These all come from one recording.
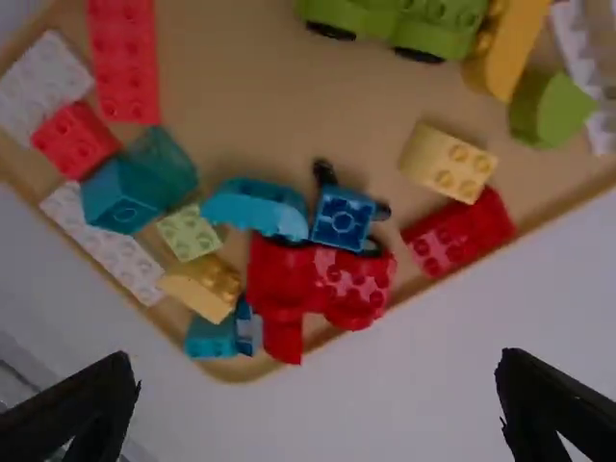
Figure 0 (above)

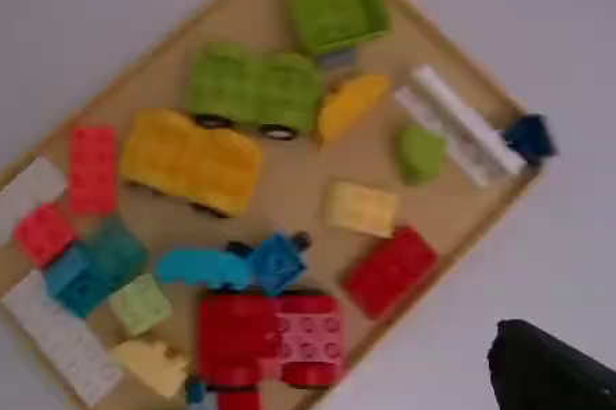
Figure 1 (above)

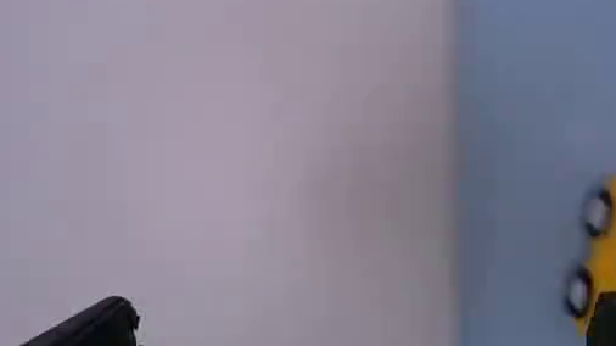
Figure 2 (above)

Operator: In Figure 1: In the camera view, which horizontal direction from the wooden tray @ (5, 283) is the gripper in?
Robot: Right.
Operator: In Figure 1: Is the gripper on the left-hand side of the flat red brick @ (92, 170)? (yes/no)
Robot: No.
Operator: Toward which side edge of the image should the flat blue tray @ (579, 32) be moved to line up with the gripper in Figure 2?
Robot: Left.
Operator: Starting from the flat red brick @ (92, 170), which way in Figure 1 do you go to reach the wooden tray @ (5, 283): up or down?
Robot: Down.
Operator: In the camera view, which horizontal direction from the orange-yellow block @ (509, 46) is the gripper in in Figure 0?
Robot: Left.
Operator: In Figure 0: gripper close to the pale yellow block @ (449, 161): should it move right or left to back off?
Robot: Left.
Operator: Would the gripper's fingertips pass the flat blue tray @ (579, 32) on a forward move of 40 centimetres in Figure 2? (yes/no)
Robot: Yes.
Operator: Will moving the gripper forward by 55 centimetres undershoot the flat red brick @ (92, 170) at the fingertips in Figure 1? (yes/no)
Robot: No.
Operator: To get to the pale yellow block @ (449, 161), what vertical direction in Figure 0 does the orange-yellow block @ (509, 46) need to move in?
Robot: Down.
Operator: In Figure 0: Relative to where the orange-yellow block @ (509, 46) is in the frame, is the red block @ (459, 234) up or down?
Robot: Down.
